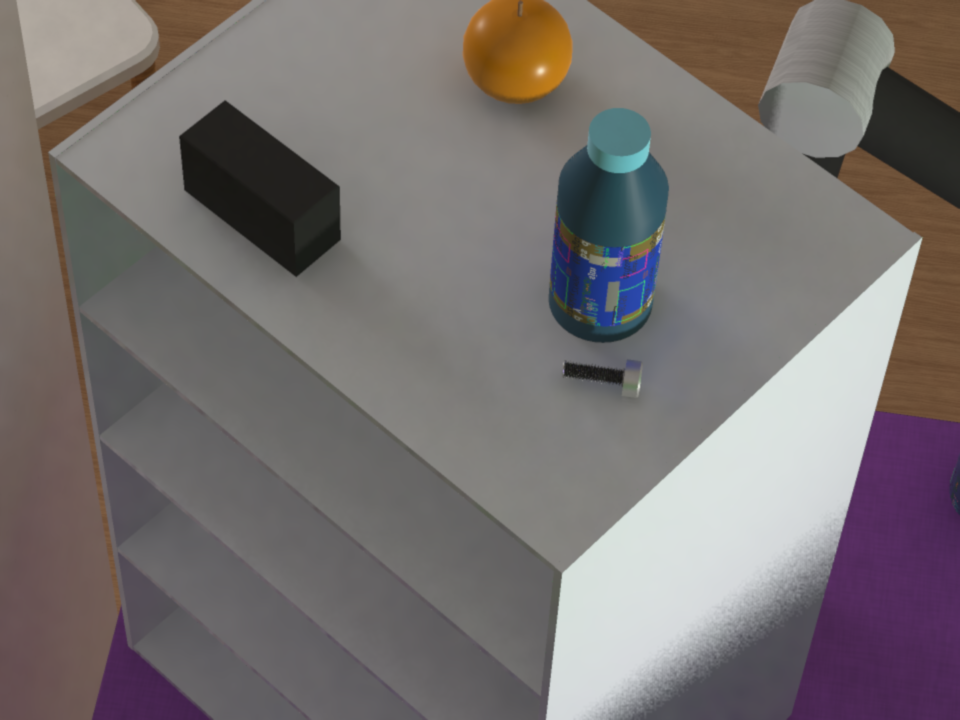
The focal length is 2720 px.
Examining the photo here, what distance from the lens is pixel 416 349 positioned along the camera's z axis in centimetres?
140.4

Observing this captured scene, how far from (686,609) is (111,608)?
1073mm

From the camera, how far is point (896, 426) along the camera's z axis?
2.058m

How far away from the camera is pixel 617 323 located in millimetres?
1397

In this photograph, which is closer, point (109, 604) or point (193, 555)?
point (193, 555)

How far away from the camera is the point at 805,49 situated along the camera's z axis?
1.506m

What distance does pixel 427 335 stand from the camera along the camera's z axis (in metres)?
1.409

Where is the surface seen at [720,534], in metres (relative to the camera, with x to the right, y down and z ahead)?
(0.133, 0.097, 1.503)

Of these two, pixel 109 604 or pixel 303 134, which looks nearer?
pixel 303 134

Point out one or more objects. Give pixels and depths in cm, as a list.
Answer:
- bolt (609,375): 138.4 cm
- bottle (608,231): 133.1 cm

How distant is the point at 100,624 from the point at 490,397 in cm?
115.3

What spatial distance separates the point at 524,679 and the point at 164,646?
53.5 cm

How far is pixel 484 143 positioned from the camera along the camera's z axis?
4.863ft

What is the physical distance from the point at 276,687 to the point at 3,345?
356 mm

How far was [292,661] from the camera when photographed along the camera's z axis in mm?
1768

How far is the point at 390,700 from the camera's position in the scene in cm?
175.4

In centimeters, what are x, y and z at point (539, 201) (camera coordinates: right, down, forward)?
(3.2, -8.5, 146.1)

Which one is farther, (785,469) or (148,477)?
(148,477)
